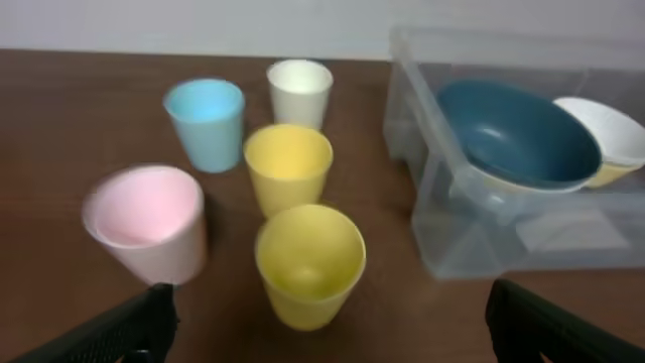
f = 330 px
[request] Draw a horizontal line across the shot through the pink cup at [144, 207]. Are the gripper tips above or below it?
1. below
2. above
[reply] 1
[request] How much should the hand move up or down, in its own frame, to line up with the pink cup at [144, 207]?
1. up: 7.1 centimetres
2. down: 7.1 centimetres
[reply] 2
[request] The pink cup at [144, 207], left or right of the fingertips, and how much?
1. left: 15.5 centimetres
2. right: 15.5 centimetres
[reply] 1
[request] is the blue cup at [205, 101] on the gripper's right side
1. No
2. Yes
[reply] 1
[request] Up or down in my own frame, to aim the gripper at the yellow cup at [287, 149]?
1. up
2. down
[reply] 2
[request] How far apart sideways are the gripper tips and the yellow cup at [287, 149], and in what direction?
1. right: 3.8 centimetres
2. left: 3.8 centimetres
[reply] 2
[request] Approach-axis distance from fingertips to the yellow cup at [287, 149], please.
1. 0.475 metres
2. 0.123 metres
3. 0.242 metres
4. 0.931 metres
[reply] 3
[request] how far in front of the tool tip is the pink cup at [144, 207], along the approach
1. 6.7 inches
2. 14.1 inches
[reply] 1
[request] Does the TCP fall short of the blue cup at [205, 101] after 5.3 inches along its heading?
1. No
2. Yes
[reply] 2
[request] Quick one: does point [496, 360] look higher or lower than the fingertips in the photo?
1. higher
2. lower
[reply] 2
